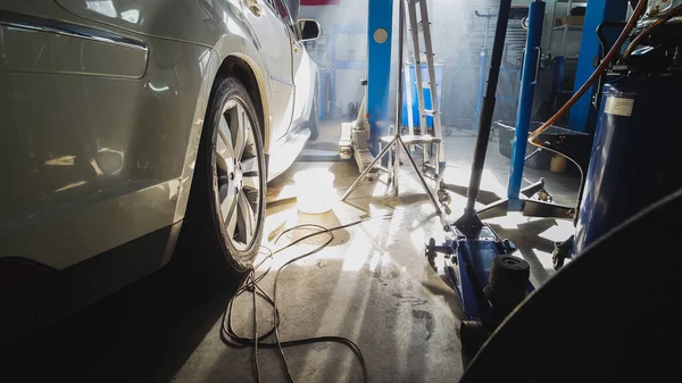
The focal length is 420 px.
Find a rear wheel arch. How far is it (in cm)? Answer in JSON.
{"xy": [251, 86], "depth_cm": 159.9}
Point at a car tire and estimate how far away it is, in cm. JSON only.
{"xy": [229, 180], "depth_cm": 143.9}
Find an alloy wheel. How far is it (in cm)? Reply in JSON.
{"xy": [238, 175], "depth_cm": 151.3}
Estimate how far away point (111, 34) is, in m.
0.821
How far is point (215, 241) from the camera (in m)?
1.290
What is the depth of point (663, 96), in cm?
112.7
